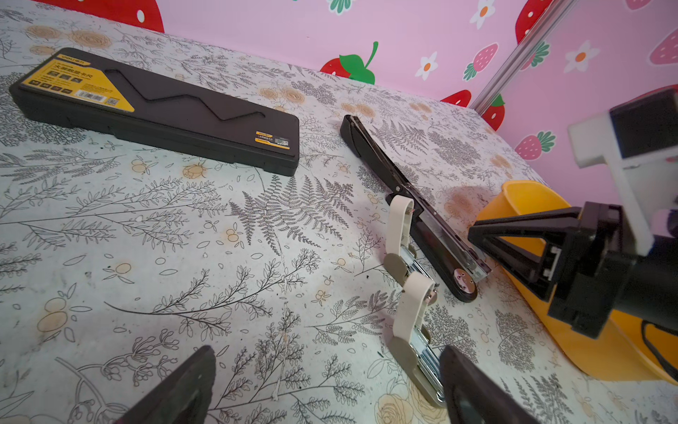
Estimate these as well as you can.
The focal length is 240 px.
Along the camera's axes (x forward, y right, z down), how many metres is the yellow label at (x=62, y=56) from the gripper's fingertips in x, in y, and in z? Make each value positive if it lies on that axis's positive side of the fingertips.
0.139, -0.261, -0.204
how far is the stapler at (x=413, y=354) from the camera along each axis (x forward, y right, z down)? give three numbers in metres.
0.191, 0.068, 0.100
